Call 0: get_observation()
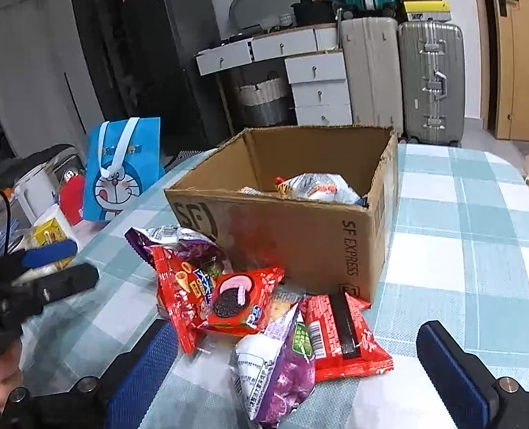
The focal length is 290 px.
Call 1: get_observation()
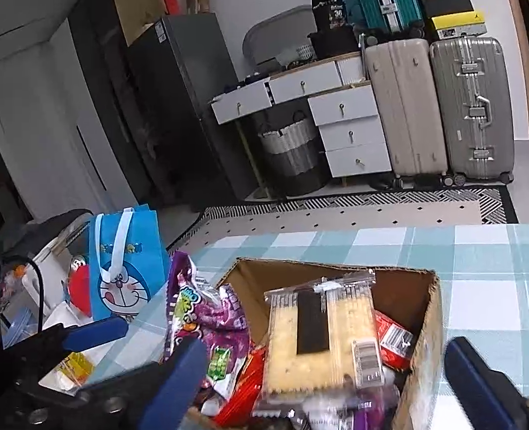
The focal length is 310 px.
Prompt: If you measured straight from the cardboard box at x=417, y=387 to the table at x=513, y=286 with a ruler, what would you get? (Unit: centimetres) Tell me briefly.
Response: Approximately 25.8 centimeters.

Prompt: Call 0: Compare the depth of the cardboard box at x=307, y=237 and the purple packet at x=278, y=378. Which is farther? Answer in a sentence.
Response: The cardboard box is further away.

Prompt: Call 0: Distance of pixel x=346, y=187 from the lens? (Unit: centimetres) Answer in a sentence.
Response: Its depth is about 32.4 centimeters.

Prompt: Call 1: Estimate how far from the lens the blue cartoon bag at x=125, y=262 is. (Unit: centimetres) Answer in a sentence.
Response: Its depth is about 66.1 centimeters.

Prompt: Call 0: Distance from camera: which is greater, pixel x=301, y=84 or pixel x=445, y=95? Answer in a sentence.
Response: Pixel x=301, y=84 is the more distant one.

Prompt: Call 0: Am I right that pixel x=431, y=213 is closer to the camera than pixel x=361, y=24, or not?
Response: Yes

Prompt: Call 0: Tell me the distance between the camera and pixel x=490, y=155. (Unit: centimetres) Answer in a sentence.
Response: I'd say 45.8 centimeters.

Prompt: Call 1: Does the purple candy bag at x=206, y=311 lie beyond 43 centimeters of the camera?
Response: No

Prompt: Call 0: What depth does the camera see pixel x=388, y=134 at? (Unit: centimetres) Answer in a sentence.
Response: Its depth is about 32.0 centimeters.

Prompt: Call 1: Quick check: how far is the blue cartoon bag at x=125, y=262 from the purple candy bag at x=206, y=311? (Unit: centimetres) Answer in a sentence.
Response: They're about 51.6 centimeters apart.

